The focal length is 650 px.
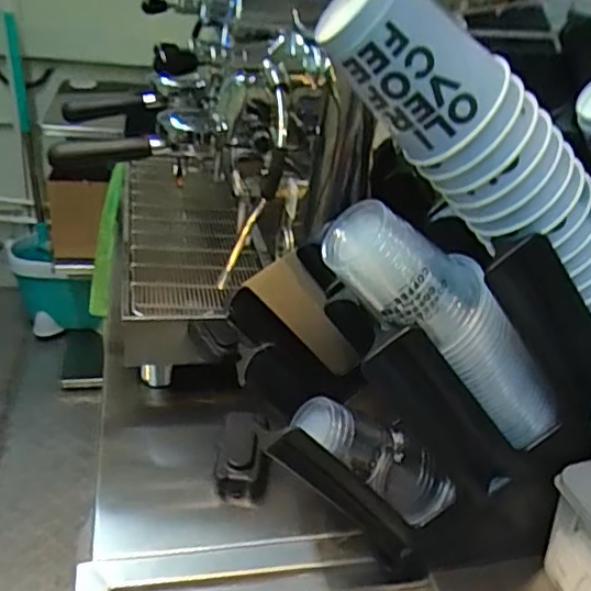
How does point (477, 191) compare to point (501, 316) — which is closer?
point (477, 191)

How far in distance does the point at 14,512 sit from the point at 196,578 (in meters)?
1.323

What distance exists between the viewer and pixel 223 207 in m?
1.022

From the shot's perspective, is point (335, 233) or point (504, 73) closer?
point (504, 73)

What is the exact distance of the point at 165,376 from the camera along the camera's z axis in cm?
76.7

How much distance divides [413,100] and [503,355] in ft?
0.733

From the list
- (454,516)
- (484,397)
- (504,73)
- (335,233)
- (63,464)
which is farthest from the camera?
(63,464)

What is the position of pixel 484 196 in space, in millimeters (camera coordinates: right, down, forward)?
(127, -67, 436)

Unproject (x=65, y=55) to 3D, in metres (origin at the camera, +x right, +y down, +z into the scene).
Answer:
(-0.720, -0.750, 2.026)

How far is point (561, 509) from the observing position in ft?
1.822

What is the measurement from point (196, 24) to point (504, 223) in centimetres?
80.5

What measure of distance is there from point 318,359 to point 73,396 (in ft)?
5.291

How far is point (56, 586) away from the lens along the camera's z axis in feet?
4.881

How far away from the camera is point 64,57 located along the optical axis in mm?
2071

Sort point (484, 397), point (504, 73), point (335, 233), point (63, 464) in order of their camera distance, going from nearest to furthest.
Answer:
point (504, 73)
point (335, 233)
point (484, 397)
point (63, 464)

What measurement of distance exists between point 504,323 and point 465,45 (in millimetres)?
214

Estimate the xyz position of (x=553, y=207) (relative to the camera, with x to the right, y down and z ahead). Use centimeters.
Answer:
(17.6, -6.0, 44.2)

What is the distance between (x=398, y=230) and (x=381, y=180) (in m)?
0.220

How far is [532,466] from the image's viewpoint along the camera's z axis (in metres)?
0.568

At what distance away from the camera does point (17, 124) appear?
2.329 meters

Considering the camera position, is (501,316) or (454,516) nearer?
(501,316)

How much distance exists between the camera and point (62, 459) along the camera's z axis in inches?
73.08

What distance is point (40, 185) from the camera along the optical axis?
239.8 cm
